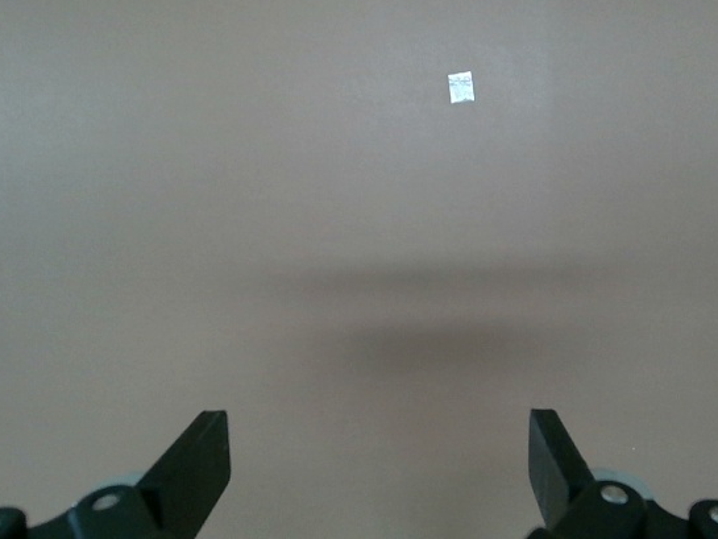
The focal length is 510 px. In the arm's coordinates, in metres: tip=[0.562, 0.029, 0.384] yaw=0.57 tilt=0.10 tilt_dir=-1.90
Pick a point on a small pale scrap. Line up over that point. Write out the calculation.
Small pale scrap: pixel (461, 87)
Going straight down, the gripper lands at: (430, 231)
Error right in the picture ≈ 0.035 m
Error up in the picture ≈ 0.149 m
Picture right, in the arm's axes = (cos(yaw), sin(yaw)) = (cos(0.57), sin(0.57)) = (0.842, 0.540)
Picture up, in the arm's axes = (-sin(yaw), cos(yaw)) = (-0.540, 0.842)
Move = error right · picture right + error up · picture up = 0.035 · (0.842, 0.540) + 0.149 · (-0.540, 0.842) = (-0.051, 0.144) m
Target = tip + move = (0.562, 0.029) + (-0.051, 0.144) = (0.511, 0.173) m
Length of the move = √((-0.051)² + 0.144²) = 0.153 m
Lined up before moving (within 0.02 m)? 0.153 ≥ 0.02, so no
